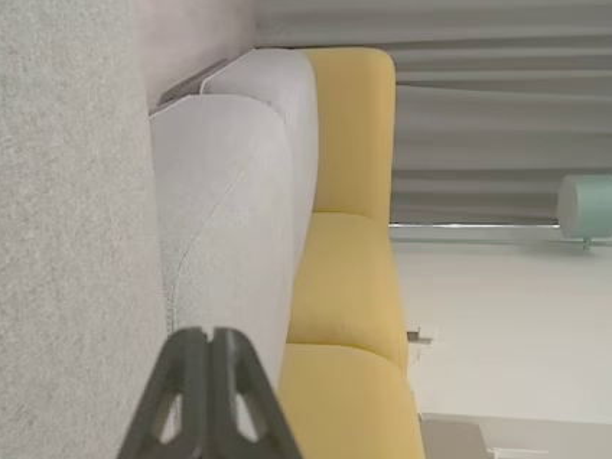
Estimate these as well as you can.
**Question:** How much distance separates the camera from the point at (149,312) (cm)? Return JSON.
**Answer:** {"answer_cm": 36.5}

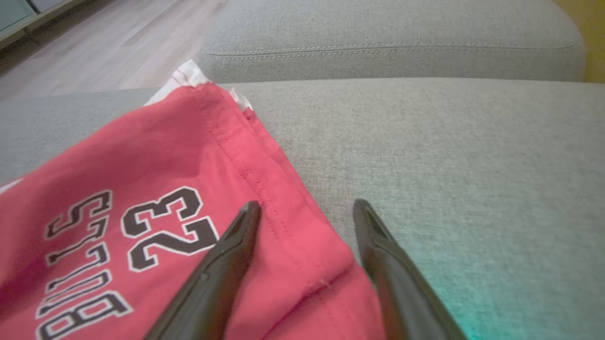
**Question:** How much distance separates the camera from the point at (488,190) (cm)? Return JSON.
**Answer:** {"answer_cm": 9.2}

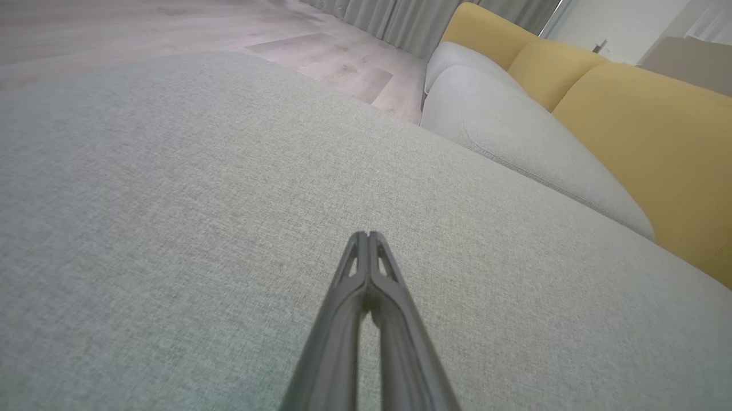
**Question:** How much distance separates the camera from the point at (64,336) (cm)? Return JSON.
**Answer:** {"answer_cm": 10.7}

